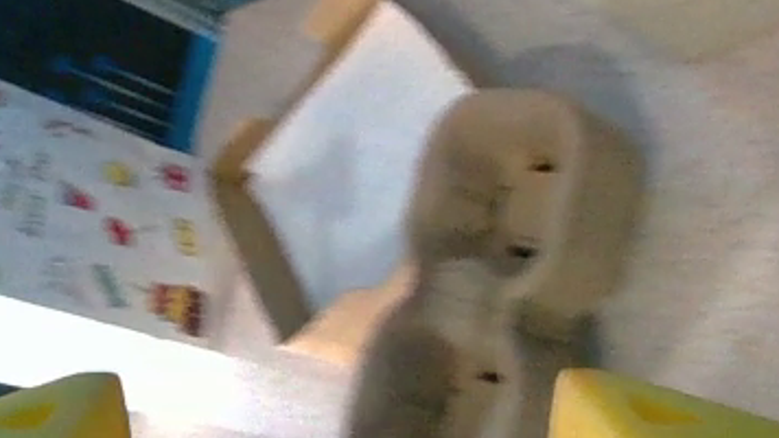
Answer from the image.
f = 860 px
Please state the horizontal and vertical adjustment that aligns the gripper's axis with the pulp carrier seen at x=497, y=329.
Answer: right: 76 millimetres and down: 193 millimetres
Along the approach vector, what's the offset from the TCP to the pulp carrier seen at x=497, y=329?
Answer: 232 millimetres
